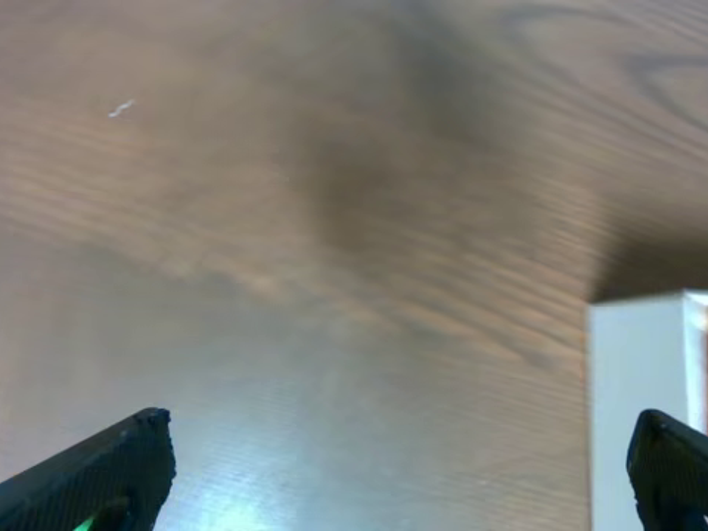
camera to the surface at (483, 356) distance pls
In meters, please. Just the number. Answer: 0.321
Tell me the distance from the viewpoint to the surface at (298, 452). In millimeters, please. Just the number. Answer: 305
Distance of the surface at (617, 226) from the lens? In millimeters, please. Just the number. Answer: 342
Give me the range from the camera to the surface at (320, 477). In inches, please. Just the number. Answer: 11.9
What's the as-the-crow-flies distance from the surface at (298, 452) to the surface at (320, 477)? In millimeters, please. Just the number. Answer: 21
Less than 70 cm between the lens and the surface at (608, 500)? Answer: Yes.
